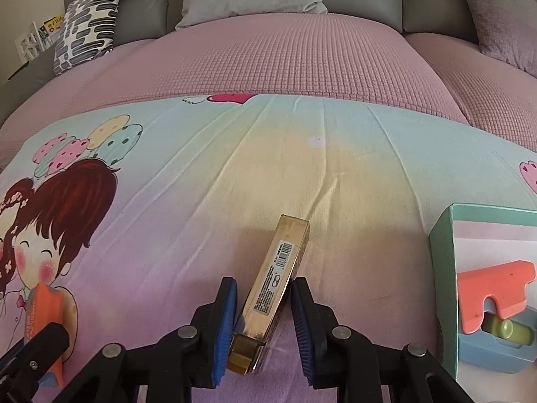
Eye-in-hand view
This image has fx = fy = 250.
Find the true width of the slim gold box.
1.6 cm
